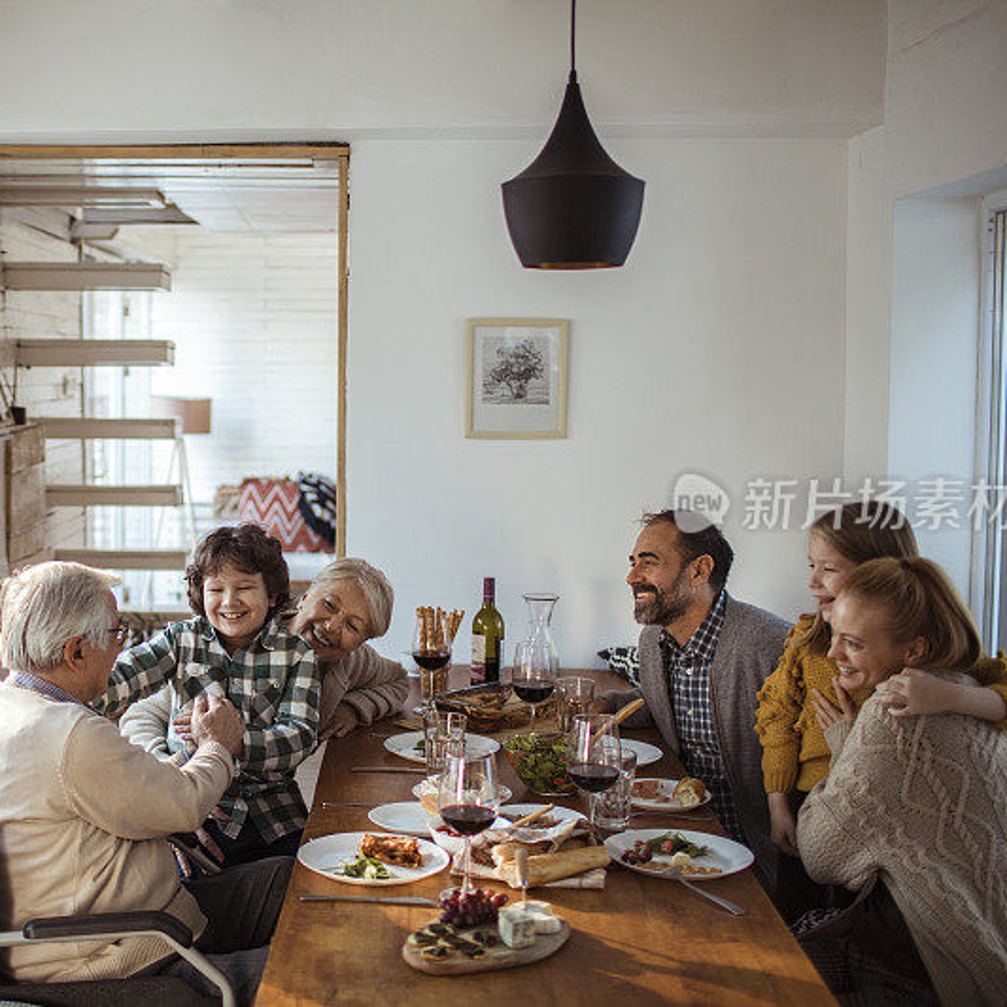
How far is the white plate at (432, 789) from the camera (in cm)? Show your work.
Endpoints: (412, 787), (513, 793)
Physical size ≈ 19.5 cm
Size in the image = √((513 - 412)² + (793 - 787)²) = 101 px
Focal length ≈ 1340 px
Depth = focal length · physical size / size in the image = 1340 · 19.5 / 101 = 258.7 cm
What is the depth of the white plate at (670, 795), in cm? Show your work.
Endpoints: (632, 795), (710, 796)
Physical size ≈ 15.4 cm
Size in the image = √((710 - 632)² + (796 - 795)²) = 78 px
Depth = focal length · physical size / size in the image = 1340 · 15.4 / 78 = 264.6 cm
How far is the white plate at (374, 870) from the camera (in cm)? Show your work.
Endpoints: (297, 859), (449, 859)
Physical size ≈ 26.7 cm
Size in the image = 449 - 297 = 152 px
Depth = focal length · physical size / size in the image = 1340 · 26.7 / 152 = 235.4 cm
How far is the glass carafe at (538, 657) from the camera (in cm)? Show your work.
Endpoints: (543, 593), (533, 722)
Physical size ≈ 30.3 cm
Size in the image = √((543 - 533)² + (722 - 593)²) = 129 px
Depth = focal length · physical size / size in the image = 1340 · 30.3 / 129 = 314.7 cm
